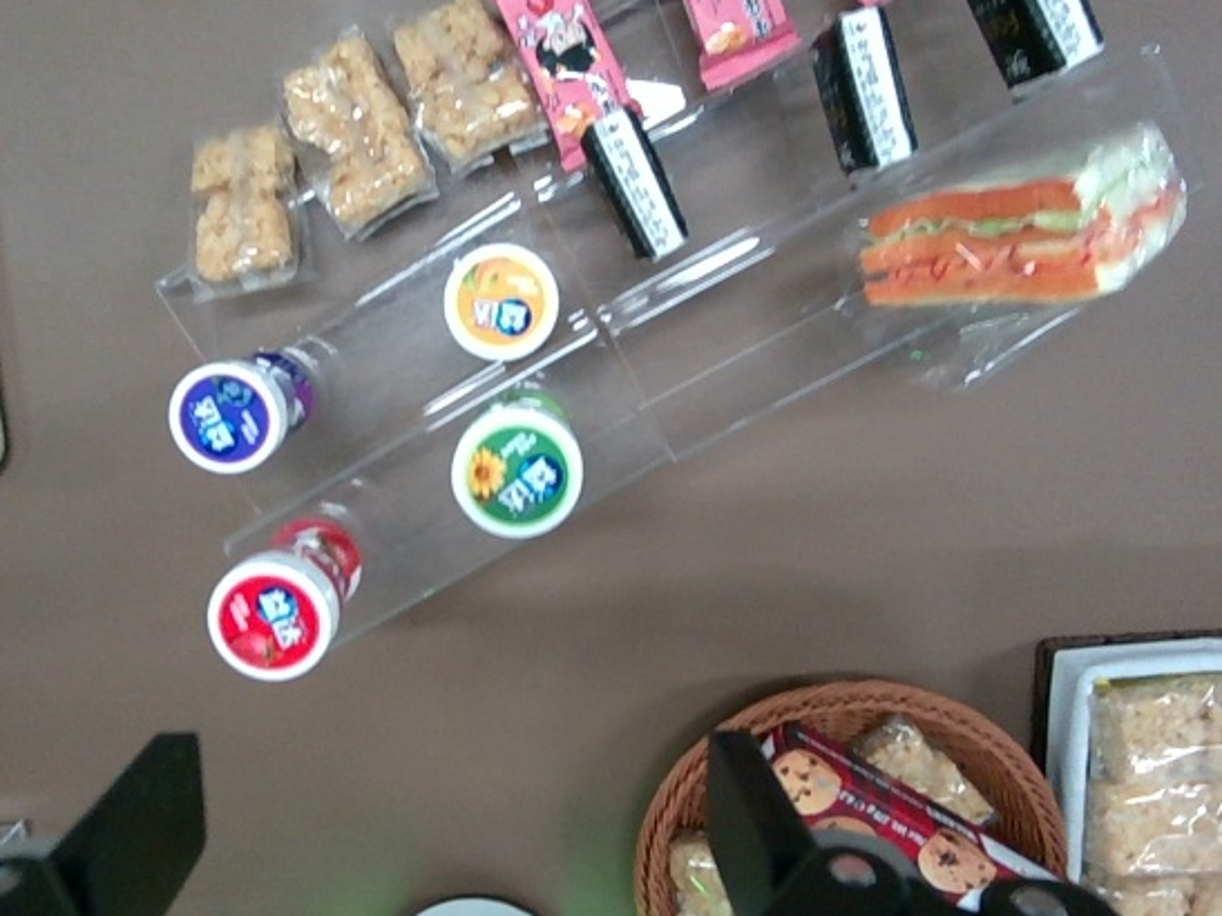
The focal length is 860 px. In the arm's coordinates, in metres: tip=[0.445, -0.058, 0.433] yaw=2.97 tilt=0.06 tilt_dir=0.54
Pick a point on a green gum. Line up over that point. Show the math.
Green gum: at (521, 465)
Spot straight below the gripper: (520, 485)
Offset right in the picture ≈ 0.001 m
Offset up in the picture ≈ 0.008 m
Picture right, in the arm's axes = (cos(yaw), sin(yaw)) = (cos(2.97), sin(2.97)) = (-0.985, 0.171)
Picture up, in the arm's axes = (-sin(yaw), cos(yaw)) = (-0.171, -0.985)
Move = offset right × picture right + offset up × picture up = 0.001 × (-0.985, 0.171) + 0.008 × (-0.171, -0.985) = (-0.002, -0.008) m
Target = tip + move = (0.445, -0.058) + (-0.002, -0.008) = (0.443, -0.066) m
Length of the move = √((-0.002)² + (-0.008)²) = 0.008 m
Lined up before the move (within 0.02 m)? 0.008 < 0.02, so yes
